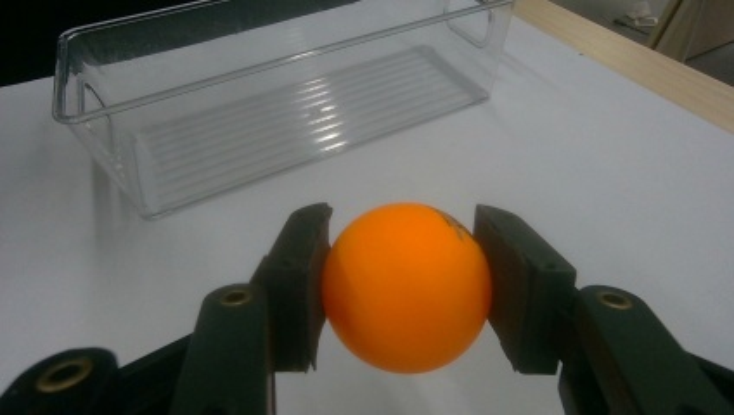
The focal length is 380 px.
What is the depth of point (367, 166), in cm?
24.3
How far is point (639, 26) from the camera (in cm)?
173.4
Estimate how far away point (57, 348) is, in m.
0.17
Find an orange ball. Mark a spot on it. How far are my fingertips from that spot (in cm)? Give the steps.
Where the fingertips would meet: pixel (396, 229), depth ≈ 11.2 cm
Orange ball: pixel (405, 282), depth ≈ 7.5 cm
Ahead = object depth - fingertip depth = 7.5 - 11.2 = -3.7 cm
Right of the fingertips ≈ -0.1 cm
Down from the fingertips ≈ 0.8 cm
Total distance = √(ahead² + right² + down²) = √((-3.7)² + (-0.1)² + 0.8²) = 3.8 cm
